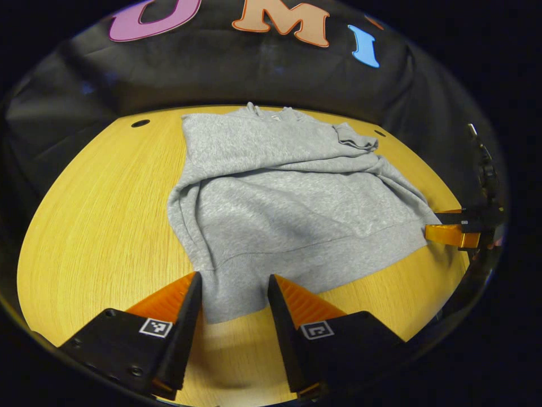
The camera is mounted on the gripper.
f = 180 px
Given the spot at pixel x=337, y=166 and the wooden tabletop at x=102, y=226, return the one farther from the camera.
The spot at pixel x=337, y=166

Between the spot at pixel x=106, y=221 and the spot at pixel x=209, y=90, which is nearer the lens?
The spot at pixel x=106, y=221

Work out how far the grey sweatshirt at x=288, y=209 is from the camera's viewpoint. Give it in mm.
197 mm

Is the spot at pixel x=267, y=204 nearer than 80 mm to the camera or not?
No

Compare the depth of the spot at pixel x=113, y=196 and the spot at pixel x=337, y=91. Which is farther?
The spot at pixel x=337, y=91

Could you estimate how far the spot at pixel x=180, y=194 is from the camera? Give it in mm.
187 mm

